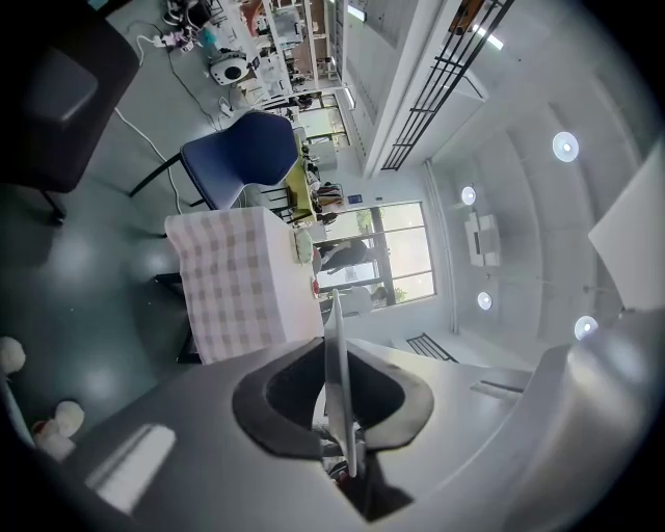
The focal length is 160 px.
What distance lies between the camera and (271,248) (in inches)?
17.05

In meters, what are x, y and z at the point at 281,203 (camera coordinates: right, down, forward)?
(-0.857, -1.002, 2.488)

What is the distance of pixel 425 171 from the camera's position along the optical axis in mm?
4479

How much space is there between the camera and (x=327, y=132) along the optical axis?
4411 millimetres

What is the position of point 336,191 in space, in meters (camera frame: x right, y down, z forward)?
(0.117, -2.037, 4.288)

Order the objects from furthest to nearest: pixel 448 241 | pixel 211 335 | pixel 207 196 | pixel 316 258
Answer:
pixel 448 241
pixel 316 258
pixel 207 196
pixel 211 335

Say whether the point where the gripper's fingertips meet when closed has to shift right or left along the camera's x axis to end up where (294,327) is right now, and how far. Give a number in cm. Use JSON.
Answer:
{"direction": "left", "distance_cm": 13.3}

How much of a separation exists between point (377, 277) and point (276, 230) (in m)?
4.825

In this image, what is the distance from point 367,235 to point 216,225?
188.71 inches

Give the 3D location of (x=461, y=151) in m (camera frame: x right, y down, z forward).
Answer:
(3.838, -3.303, 3.271)

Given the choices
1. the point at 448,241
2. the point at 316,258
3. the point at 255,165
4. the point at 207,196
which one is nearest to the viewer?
the point at 207,196

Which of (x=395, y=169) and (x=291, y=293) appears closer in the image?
(x=291, y=293)

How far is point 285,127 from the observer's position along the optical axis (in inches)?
28.02

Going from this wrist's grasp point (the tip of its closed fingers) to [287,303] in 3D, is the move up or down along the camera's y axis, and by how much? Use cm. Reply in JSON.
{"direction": "down", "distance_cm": 7.7}

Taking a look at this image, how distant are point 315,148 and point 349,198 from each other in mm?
1957

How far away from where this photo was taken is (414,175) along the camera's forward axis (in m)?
4.621

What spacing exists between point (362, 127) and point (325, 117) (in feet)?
5.001

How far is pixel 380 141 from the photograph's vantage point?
122.21 inches

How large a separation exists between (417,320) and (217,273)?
225.68 inches

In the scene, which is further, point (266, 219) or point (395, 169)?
point (395, 169)

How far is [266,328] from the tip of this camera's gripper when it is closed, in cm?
37.1

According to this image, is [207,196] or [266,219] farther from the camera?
[207,196]

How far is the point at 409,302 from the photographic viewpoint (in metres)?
4.735

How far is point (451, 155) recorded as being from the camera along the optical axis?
3586 millimetres

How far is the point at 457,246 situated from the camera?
4273mm

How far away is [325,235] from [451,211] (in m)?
4.167

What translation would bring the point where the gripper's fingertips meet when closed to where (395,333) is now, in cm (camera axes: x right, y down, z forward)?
(208.4, 228.2, 463.9)
